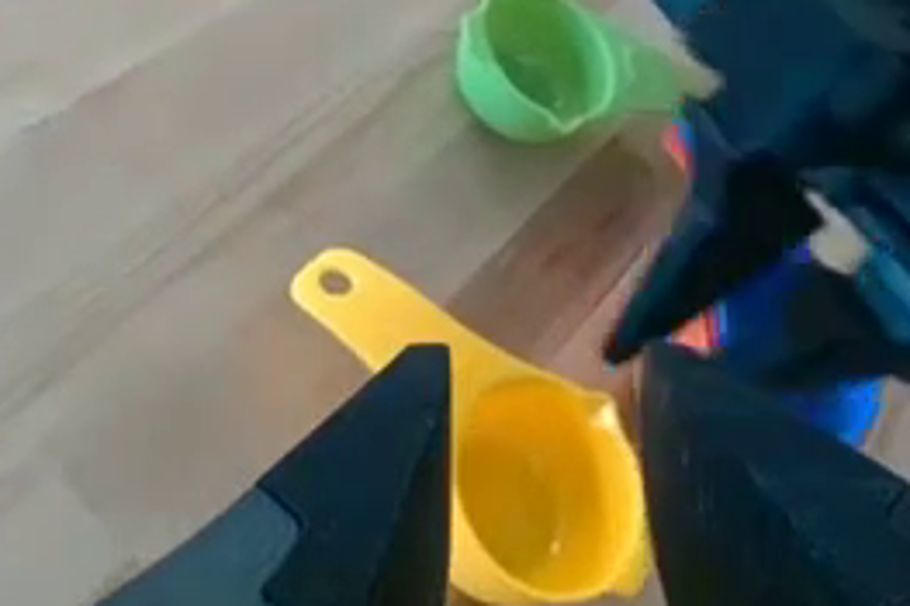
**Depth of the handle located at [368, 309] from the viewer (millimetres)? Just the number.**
353

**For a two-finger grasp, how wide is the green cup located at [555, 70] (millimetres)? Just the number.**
77

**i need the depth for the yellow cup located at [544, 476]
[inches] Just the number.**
14.6

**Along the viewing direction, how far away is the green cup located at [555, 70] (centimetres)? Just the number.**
47.4

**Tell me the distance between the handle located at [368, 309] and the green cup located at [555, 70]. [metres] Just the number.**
0.165

